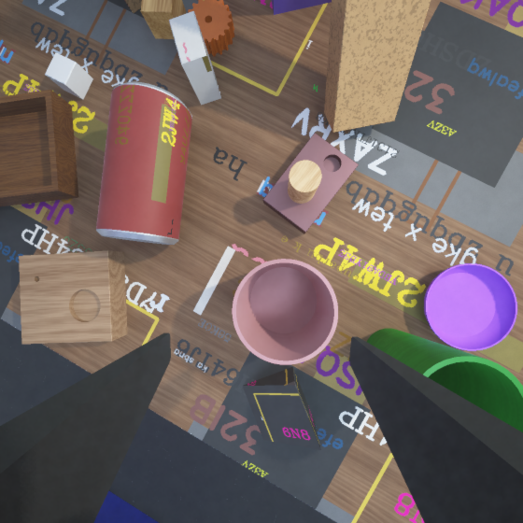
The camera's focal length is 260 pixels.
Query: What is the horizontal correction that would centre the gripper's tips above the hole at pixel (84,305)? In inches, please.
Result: ~6.8 inches
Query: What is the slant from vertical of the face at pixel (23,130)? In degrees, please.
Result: ~90°
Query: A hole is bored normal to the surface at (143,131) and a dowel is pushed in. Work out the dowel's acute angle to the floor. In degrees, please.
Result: ~70°
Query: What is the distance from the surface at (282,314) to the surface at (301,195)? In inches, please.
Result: ~4.4 inches
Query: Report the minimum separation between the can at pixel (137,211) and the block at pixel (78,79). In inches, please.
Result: ~2.7 inches
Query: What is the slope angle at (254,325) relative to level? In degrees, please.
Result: ~84°
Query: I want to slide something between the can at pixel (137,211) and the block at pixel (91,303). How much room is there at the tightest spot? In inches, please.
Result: ~0.5 inches
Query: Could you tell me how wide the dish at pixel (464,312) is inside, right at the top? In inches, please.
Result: ~2.9 inches
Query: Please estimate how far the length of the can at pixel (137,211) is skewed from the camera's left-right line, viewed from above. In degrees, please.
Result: ~84°
